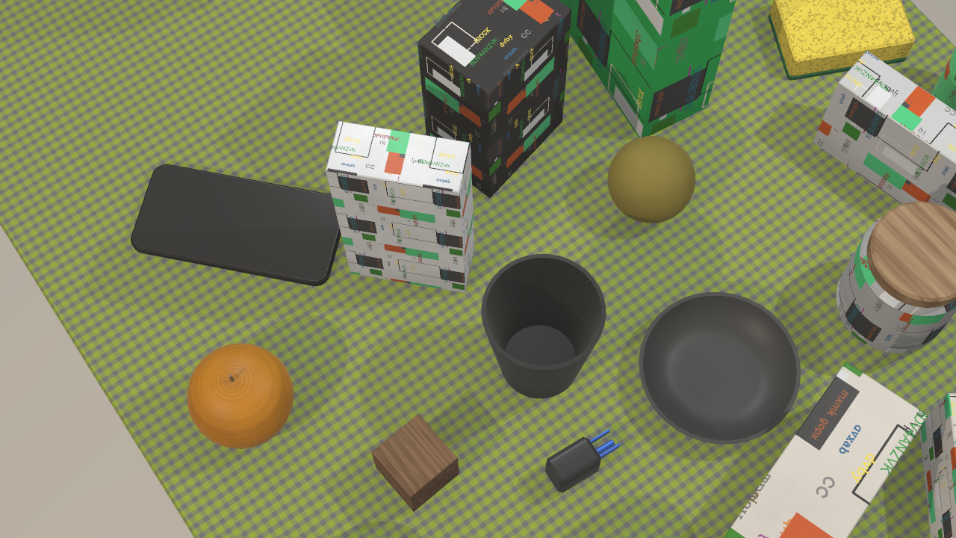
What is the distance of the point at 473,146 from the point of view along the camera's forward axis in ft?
3.457

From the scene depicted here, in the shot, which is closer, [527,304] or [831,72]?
[527,304]

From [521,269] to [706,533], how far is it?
23.0 cm

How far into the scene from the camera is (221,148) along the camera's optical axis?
1134mm

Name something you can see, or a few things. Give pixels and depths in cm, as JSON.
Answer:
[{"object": "cube", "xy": [416, 462], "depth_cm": 98.5}, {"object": "cup", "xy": [542, 322], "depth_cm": 106.2}]

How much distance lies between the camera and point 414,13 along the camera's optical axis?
118.2cm

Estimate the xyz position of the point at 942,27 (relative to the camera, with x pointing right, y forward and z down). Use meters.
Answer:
(0.648, 1.970, -0.336)

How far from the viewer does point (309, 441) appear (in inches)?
40.82

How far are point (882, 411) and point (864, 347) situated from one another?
0.404 ft

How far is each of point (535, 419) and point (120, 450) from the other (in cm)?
86.1

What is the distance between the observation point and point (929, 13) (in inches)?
77.93

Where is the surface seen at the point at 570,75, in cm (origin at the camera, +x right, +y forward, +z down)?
(7.5, 115.6, -15.8)

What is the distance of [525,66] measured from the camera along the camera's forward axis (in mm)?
988

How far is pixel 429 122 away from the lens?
3.542 ft

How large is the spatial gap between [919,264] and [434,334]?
35.4cm

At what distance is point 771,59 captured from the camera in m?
1.160

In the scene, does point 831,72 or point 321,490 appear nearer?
point 321,490

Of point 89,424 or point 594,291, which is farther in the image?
point 89,424
